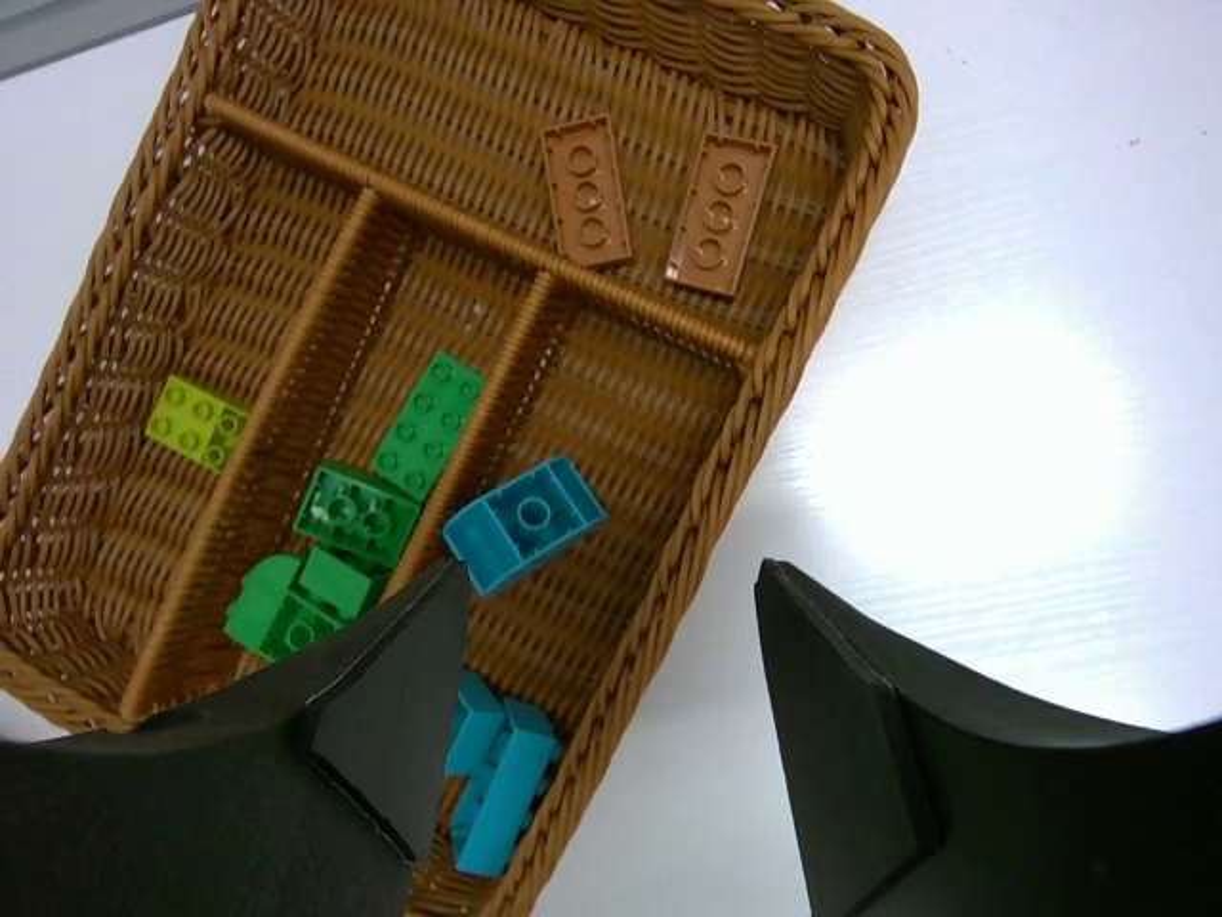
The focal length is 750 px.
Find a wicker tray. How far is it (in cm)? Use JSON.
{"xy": [294, 190], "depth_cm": 36.3}
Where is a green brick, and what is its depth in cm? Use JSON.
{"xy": [417, 447], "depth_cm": 34.0}
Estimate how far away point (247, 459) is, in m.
0.310
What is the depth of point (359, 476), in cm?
34.1
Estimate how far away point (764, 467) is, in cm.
33.1
